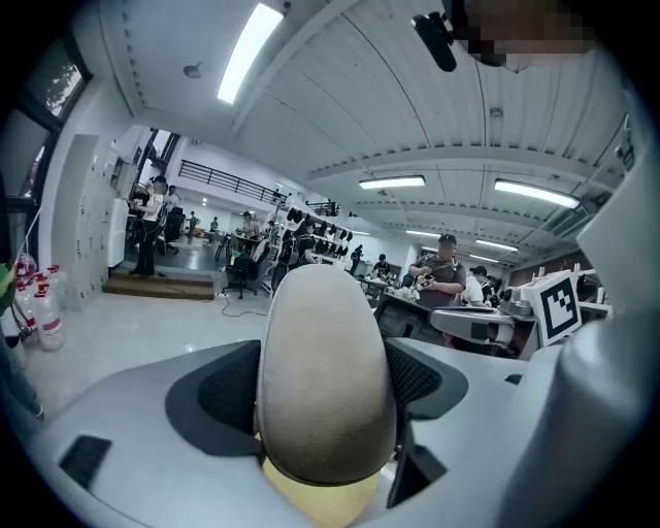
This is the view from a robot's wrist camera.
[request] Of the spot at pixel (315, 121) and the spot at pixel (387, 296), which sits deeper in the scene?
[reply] spot at pixel (315, 121)
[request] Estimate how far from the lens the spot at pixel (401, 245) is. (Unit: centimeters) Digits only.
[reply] 477
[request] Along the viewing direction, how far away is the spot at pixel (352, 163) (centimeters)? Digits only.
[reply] 260
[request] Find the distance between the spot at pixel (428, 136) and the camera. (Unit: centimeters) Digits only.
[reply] 145
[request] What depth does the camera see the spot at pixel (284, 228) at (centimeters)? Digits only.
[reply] 288
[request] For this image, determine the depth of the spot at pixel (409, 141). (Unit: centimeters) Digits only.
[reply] 168
